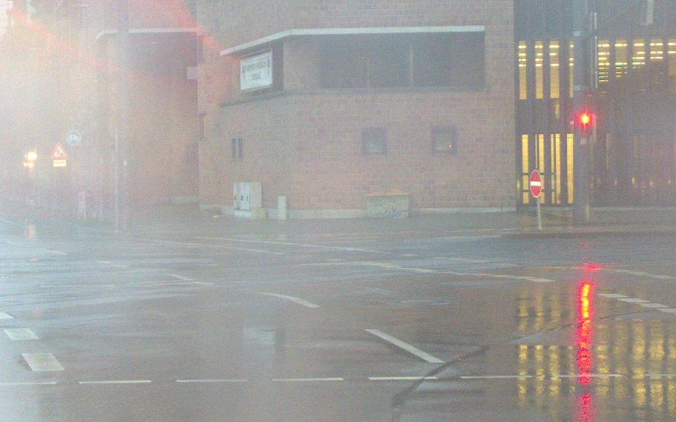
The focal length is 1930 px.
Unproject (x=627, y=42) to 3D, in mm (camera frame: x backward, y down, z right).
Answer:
(-64941, -5619, 9732)

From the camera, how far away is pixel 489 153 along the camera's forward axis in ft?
218

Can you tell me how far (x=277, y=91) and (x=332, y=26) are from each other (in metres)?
10.6

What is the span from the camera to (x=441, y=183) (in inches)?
2624

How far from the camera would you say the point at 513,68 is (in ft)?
218

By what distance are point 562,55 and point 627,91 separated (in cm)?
276

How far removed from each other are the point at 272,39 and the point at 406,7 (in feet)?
24.3

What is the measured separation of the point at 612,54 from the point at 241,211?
23.6m

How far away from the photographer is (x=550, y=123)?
219 ft

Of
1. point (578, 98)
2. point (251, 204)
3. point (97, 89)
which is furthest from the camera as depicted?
point (97, 89)

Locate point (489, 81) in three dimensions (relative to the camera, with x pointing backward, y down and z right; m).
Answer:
(-68.45, -4.59, 5.37)

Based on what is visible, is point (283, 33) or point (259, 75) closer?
point (283, 33)

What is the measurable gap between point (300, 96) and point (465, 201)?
6934mm

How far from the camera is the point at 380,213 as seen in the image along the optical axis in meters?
66.8

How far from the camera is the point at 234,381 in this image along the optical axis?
13.8 m

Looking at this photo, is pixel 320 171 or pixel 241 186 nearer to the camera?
pixel 320 171

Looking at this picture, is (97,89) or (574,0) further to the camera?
(97,89)

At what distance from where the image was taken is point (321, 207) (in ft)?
219

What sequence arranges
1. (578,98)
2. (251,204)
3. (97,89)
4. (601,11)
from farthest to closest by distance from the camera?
(97,89) > (251,204) > (578,98) > (601,11)

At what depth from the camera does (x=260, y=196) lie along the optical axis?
73.0 metres

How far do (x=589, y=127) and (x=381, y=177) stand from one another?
10.2 metres

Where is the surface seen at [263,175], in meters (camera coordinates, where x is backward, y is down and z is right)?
(-73.79, -1.37, -2.87)

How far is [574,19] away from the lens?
2606 inches
